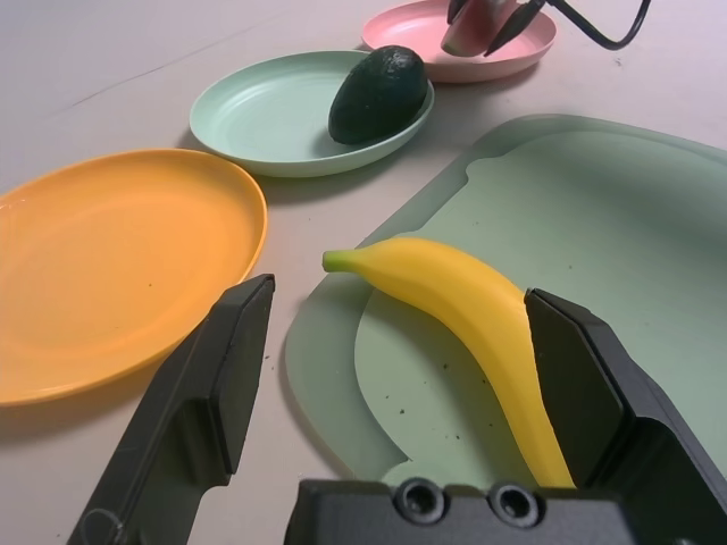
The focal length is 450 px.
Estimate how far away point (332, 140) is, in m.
0.34
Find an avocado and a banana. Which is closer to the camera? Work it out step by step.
Avocado: at (382, 93), depth ≈ 31.6 cm
Banana: at (423, 273), depth ≈ 20.1 cm
Compare the depths: 20.1 < 31.6
Answer: banana
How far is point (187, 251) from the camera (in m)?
0.26
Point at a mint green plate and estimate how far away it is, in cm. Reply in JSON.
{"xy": [261, 118], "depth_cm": 36.4}
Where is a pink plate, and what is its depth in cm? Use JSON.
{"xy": [415, 27], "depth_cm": 48.6}
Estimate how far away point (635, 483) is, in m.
0.08
